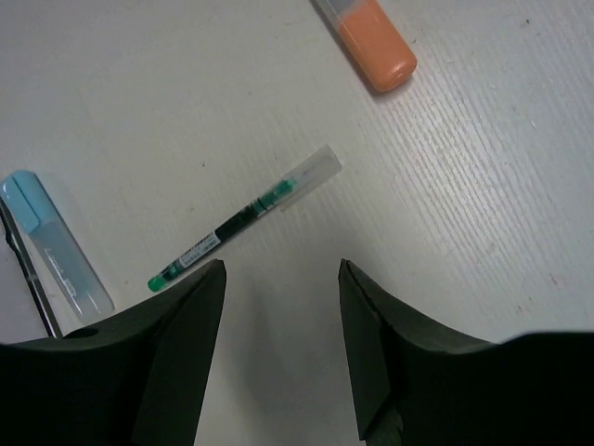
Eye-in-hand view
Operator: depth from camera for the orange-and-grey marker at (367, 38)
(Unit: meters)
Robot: Somewhere near 0.180 meters.
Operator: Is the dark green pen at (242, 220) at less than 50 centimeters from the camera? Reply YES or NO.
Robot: YES
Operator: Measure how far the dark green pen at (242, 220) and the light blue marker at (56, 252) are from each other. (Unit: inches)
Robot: roughly 5.4 inches
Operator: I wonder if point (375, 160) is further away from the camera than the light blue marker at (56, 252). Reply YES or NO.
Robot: NO
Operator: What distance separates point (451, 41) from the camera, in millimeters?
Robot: It's about 186 millimeters away.
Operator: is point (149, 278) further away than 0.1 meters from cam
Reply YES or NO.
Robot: YES
